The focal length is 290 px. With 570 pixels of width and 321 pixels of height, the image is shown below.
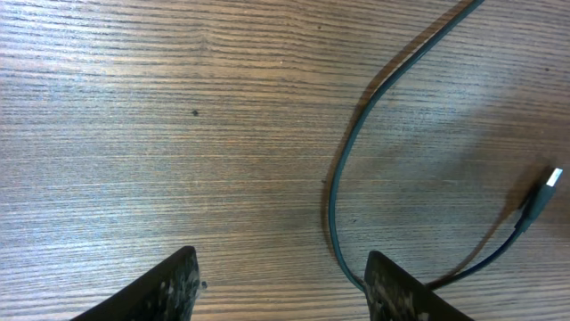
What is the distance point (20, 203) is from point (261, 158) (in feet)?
0.410

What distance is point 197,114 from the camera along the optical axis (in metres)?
0.148

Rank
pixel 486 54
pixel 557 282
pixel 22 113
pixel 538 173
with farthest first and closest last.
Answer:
pixel 557 282
pixel 538 173
pixel 486 54
pixel 22 113

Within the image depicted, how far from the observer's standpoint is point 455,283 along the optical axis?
0.224 meters

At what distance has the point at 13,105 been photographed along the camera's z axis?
132 mm

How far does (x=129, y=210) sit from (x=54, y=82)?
0.235 feet

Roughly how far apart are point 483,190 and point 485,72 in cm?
8.0

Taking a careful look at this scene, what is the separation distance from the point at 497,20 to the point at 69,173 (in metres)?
0.245

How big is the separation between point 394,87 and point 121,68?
14.1cm

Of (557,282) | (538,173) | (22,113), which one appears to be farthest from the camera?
(557,282)

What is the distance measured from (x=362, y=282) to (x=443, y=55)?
156 mm

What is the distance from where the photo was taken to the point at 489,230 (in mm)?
212

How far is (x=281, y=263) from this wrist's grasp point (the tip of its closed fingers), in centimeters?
9.8

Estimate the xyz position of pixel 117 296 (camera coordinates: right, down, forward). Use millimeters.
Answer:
(-36, 29, 61)

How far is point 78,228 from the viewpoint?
15.6cm

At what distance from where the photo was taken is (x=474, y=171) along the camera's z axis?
0.629 feet

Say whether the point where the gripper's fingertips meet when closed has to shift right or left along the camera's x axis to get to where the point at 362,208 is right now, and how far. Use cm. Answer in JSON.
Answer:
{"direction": "right", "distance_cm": 5.0}

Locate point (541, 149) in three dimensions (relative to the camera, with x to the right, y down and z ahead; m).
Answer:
(0.175, -0.008, 0.196)

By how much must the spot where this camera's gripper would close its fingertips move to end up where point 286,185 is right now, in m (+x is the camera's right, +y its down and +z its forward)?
(0.001, -0.019, 0.075)

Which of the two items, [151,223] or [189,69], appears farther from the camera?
[151,223]

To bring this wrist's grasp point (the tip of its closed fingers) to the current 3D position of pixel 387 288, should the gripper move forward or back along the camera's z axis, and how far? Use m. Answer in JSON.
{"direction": "back", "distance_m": 0.019}

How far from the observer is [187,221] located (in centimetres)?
16.6

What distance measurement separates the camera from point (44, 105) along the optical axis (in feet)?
0.439

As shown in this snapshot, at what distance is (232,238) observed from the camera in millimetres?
175

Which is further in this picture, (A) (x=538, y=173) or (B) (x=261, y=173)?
(A) (x=538, y=173)

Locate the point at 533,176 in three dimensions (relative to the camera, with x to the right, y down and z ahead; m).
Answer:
(0.176, 0.010, 0.203)

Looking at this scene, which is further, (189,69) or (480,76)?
(480,76)
